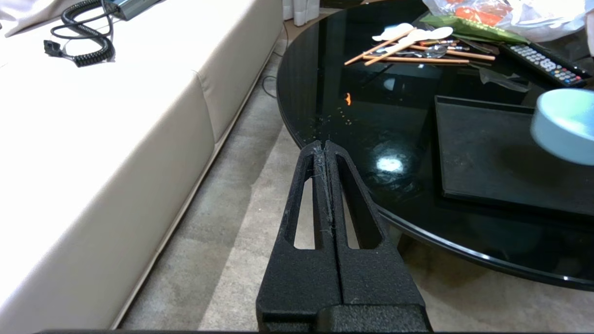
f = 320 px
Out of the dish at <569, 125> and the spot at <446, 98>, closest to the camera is the dish at <569, 125>.
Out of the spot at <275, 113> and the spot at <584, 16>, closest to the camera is the spot at <584, 16>.
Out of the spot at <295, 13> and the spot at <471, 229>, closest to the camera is the spot at <471, 229>.
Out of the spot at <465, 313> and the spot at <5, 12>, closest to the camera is the spot at <465, 313>.
